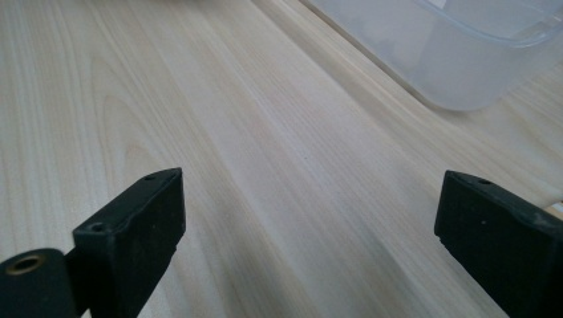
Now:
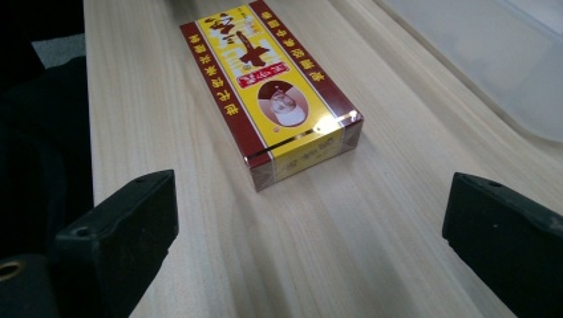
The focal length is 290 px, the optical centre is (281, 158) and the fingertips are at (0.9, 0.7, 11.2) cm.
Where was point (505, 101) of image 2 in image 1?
[411, 77]
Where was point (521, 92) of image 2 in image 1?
[422, 67]
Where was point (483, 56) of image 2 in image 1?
[388, 37]
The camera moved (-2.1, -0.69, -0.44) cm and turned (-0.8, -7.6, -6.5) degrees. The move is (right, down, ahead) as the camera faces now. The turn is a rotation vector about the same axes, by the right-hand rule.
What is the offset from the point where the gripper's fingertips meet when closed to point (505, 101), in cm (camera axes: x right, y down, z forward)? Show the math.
In image 1: (411, 77)
Lens distortion: small
With the camera's turn undone = (411, 77) rotated by (0.8, 7.6, 6.5) degrees = (471, 85)
Disparity in x = 471 - 505 = -34 px
Pixels from centre = 471 - 281 = 190 px
Depth = (focal length * move right - pixels from centre * move ahead) / disparity = (290 * (-2.1) - 190 * (-0.44)) / (-34) = (-609 - (-83.6)) / (-34) = -525.4 / (-34) = 15.5 cm
Right of the camera ≈ 12.2 cm
Down from the camera ≈ -3.1 cm
From the fingertips = (right, down, depth) - fingertips = (12.2, -3.1, 15.5) - (0.9, 0.7, 11.2) = (11.3, -3.8, 4.3) cm
Between the fingers? no
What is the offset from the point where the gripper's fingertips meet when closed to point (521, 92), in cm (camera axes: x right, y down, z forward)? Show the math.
In image 1: (422, 67)
Lens distortion: small
With the camera's turn undone = (422, 67) rotated by (0.8, 7.6, 6.5) degrees = (485, 75)
Disparity in x = 485 - 521 = -36 px
Pixels from centre = 485 - 281 = 204 px
Depth = (focal length * move right - pixels from centre * move ahead) / disparity = (290 * (-2.1) - 204 * (-0.44)) / (-36) = (-609 - (-89.76)) / (-36) = -519.24 / (-36) = 14.4 cm
Right of the camera ≈ 12.1 cm
Down from the camera ≈ -3.4 cm
From the fingertips = (right, down, depth) - fingertips = (12.1, -3.4, 14.4) - (0.9, 0.7, 11.2) = (11.2, -4.1, 3.2) cm
Between the fingers? no
